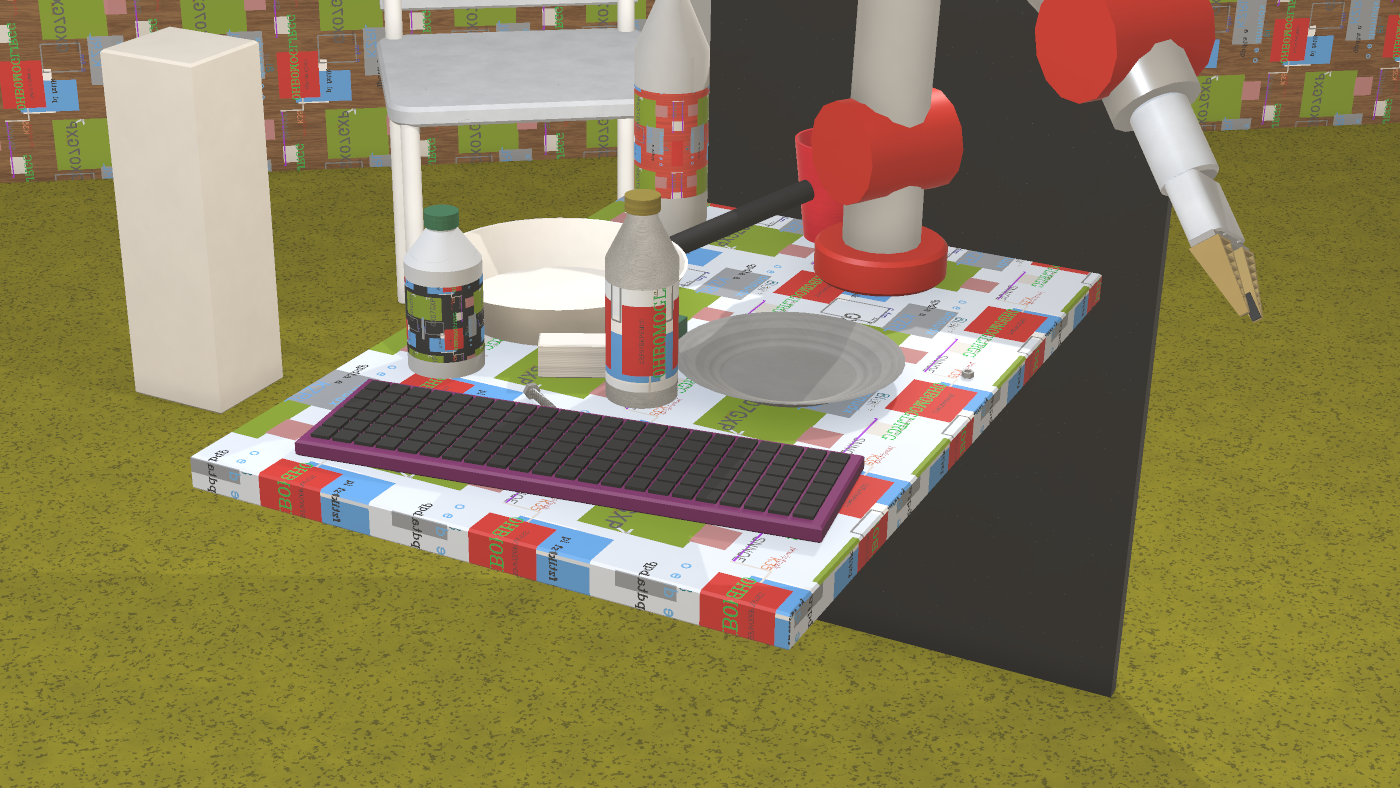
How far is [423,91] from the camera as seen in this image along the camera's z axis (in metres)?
3.105

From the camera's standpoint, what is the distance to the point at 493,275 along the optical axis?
201.5 cm

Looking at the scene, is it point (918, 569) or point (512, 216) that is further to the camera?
point (512, 216)

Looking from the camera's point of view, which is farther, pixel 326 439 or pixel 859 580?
pixel 859 580

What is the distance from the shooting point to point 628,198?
1.700m

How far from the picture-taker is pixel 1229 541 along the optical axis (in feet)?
9.296

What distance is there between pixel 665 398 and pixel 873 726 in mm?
788

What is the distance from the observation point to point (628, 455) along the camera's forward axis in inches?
64.41

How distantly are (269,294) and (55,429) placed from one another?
0.374m

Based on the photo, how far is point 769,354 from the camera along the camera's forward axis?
6.083 ft

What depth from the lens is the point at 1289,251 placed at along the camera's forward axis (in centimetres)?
386.4

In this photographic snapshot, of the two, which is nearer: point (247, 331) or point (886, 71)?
point (886, 71)

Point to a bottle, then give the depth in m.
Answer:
[641,308], 1.717 m

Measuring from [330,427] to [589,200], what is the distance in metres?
2.420

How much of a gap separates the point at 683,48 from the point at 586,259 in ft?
0.759

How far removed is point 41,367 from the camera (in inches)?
129.66

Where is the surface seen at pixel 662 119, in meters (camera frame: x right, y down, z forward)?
(-0.038, -0.275, 2.088)

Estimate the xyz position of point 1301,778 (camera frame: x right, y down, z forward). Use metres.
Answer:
(0.672, 0.430, 2.330)
